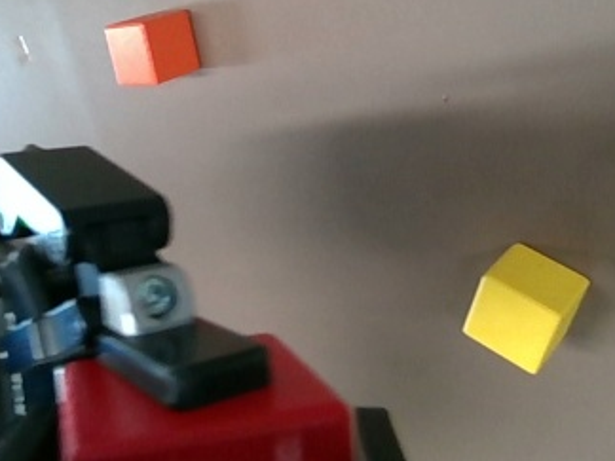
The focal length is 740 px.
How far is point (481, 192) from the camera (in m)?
0.475
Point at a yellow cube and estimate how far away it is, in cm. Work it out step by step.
Pixel: (524, 308)
Edge pixels: (499, 354), (548, 256)
Size in pixels = sqrt((548 - 499)^2 + (354 - 256)^2) = 110 px
True size: about 6.8 cm
Distance = focal length * true size / size in pixels = 740 * 6.8 / 110 = 45.7 cm
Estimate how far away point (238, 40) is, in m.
0.571
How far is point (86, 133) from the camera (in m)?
0.761
